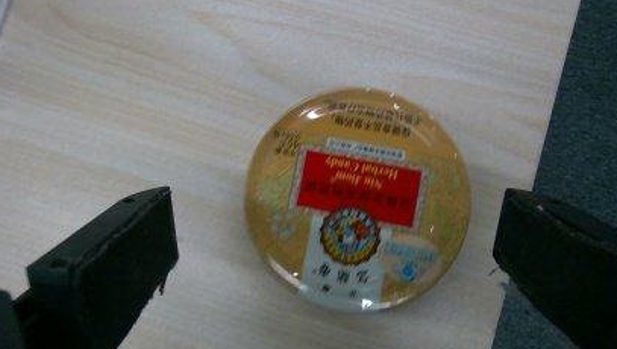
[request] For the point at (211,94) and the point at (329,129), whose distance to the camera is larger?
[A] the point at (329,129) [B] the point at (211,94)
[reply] [B] the point at (211,94)
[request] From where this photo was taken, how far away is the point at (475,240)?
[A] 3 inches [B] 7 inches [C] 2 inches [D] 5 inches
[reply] [D] 5 inches
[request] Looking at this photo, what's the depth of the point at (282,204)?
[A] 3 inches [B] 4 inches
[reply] [B] 4 inches
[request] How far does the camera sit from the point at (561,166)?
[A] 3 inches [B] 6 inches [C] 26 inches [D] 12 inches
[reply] [C] 26 inches
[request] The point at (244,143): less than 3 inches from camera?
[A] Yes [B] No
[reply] [B] No
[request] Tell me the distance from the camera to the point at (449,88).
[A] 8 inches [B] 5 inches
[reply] [B] 5 inches
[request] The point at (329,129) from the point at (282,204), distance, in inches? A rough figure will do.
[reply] 1 inch
